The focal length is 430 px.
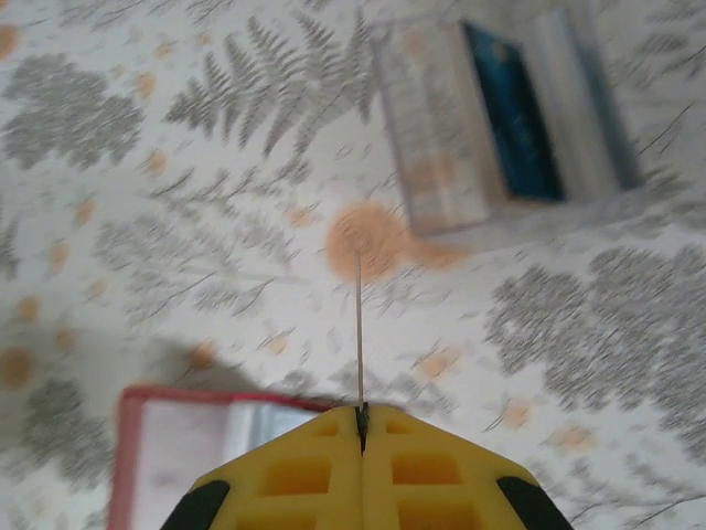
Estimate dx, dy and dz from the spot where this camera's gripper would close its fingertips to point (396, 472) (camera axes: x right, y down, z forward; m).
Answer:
(0.005, -0.003, -0.026)

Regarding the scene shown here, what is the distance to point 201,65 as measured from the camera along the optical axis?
289 mm

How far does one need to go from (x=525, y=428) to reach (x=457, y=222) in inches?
4.44

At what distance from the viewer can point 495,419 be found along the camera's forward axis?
22.1 cm

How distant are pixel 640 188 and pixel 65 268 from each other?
1.166ft

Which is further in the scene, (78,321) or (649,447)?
(78,321)

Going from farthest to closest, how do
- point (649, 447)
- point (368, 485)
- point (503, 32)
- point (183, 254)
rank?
point (183, 254) → point (503, 32) → point (649, 447) → point (368, 485)

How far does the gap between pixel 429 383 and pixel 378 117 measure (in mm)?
156

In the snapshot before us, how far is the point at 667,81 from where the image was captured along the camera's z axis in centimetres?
22.4

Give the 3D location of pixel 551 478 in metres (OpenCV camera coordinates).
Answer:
(0.097, 0.106, 0.212)

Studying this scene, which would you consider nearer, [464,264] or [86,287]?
[464,264]

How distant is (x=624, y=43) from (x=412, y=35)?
0.117 m

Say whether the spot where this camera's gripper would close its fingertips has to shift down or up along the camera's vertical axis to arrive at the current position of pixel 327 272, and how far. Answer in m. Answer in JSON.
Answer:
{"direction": "up", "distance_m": 0.031}

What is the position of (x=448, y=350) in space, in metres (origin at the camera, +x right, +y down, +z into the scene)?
(0.049, 0.046, 0.231)

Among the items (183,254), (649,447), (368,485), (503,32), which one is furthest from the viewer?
(183,254)

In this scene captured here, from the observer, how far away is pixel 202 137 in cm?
28.1

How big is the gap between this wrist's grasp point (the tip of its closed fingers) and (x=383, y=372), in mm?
146

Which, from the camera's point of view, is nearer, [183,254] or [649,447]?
[649,447]

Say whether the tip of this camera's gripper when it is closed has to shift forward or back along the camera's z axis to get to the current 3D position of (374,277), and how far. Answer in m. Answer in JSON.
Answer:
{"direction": "forward", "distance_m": 0.151}

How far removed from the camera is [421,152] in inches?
9.76

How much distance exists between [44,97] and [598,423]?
0.418 metres

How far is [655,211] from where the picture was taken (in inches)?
8.55

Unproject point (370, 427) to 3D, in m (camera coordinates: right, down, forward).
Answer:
(0.003, 0.030, 0.079)

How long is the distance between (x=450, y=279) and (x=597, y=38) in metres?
0.156

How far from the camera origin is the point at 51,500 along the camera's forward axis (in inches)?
10.66

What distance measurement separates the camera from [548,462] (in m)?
0.213

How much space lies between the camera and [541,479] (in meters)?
0.213
